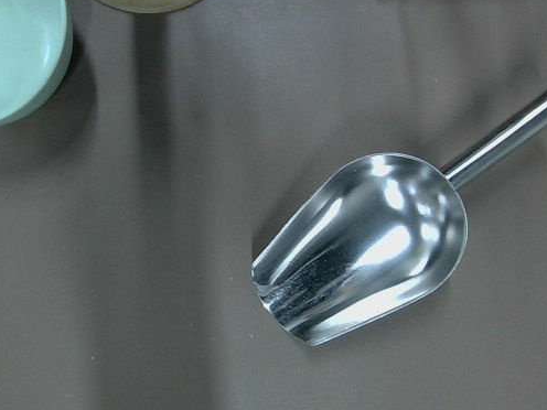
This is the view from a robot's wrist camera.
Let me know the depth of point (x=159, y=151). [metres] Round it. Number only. 0.37
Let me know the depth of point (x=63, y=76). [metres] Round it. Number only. 0.37
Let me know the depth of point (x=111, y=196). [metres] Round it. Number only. 0.37
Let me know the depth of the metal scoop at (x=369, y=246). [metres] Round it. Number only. 0.34
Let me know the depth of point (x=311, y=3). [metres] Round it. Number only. 0.37
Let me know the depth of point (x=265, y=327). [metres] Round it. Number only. 0.36
